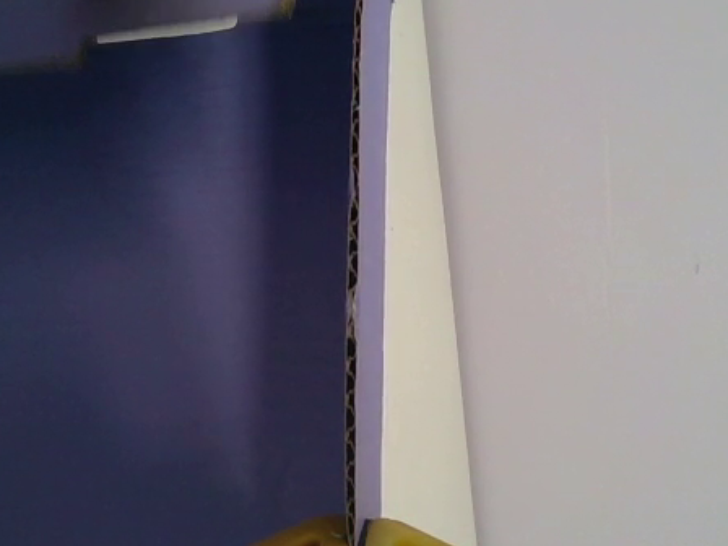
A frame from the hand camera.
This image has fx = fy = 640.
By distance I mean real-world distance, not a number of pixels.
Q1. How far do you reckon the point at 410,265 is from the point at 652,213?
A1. About 172 millimetres

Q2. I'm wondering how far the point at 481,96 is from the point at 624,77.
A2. About 97 millimetres

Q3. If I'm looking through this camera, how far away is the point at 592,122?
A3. About 445 millimetres

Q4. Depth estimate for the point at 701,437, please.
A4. About 455 millimetres

